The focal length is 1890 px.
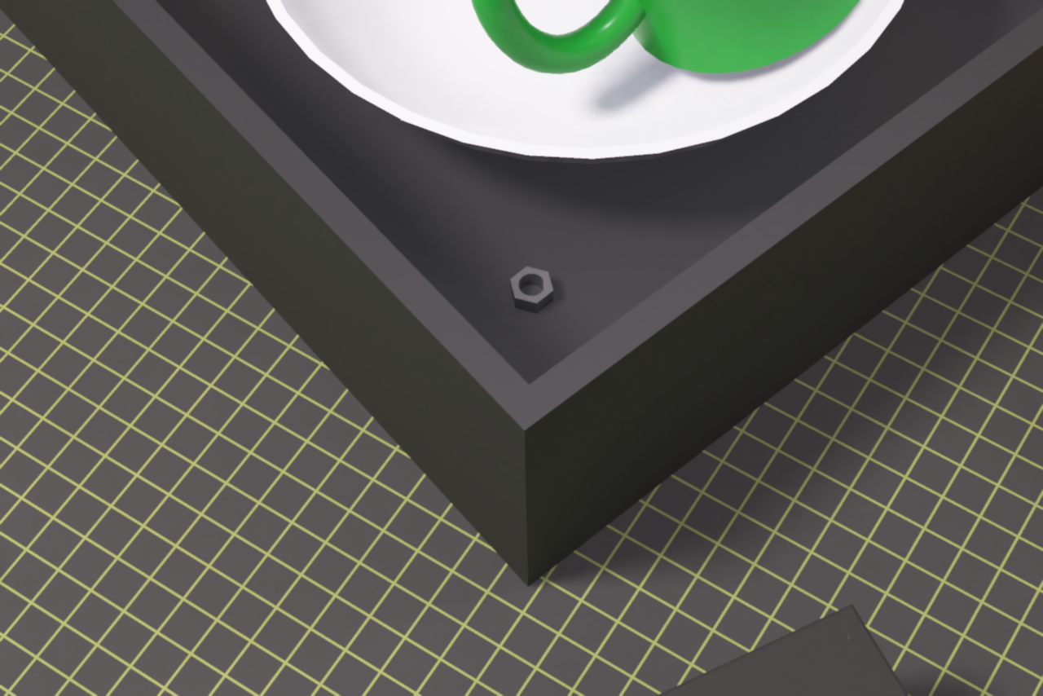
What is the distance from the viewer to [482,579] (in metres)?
0.432

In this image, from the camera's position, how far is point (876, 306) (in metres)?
0.462

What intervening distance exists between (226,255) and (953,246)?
0.182 m

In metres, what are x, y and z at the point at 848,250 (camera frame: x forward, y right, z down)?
(0.421, 0.073, -0.022)

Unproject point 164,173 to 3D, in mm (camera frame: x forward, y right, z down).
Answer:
(480, -91, -44)

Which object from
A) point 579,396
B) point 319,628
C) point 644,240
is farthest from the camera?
point 644,240

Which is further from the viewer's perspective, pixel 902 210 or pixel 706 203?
pixel 706 203

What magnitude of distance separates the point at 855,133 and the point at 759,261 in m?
0.117

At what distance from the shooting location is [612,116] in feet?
1.609

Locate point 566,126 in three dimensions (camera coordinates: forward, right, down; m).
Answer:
(0.485, 0.012, -0.057)

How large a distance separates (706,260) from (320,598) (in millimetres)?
121

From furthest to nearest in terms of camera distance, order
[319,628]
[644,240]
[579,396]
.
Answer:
[644,240], [319,628], [579,396]

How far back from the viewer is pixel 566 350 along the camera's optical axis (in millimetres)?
460

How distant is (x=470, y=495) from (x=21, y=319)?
0.128m

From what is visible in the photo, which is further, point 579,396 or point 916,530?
point 916,530

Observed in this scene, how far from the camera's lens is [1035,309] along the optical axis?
46.8 centimetres

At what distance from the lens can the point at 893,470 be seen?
0.445 meters

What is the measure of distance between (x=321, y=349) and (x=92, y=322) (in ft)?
0.197

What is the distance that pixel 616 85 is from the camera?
49.7cm

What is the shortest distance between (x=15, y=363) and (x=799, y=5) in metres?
0.212

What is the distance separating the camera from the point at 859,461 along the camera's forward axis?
44.7cm

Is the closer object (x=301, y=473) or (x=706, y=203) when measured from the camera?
(x=301, y=473)

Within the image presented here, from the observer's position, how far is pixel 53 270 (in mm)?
477
